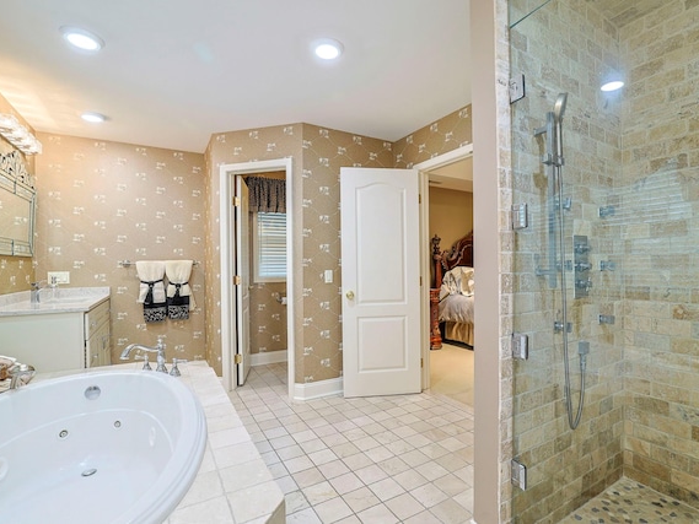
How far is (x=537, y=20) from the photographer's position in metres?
1.49

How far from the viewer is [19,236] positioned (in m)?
3.00

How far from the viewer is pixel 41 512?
65.4 inches

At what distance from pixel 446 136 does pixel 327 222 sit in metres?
1.30

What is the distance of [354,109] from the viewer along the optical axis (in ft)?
9.49

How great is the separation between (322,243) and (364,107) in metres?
1.23

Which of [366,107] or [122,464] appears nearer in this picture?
[122,464]

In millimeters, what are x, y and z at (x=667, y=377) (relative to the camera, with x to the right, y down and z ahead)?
(1586, 575, 1669)

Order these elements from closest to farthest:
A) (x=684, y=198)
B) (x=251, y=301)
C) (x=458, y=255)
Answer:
(x=684, y=198) < (x=251, y=301) < (x=458, y=255)

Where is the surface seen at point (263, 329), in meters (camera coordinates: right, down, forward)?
(-1.06, 0.84, 4.39)

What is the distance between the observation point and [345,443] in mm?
2339

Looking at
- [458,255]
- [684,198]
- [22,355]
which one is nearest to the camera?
[684,198]

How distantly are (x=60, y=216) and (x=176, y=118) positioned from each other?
1.56m

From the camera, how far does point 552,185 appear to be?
1.54m

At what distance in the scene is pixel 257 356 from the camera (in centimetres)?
434

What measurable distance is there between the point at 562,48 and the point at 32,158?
4.28 metres

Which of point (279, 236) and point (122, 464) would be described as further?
point (279, 236)

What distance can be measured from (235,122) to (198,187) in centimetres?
119

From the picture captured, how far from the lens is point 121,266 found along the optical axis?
3.71m

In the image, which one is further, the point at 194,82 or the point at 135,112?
the point at 135,112

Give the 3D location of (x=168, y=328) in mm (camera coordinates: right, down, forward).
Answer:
(-1959, 723, 3902)

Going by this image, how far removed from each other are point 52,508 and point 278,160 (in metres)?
2.69

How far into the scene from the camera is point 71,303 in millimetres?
2952
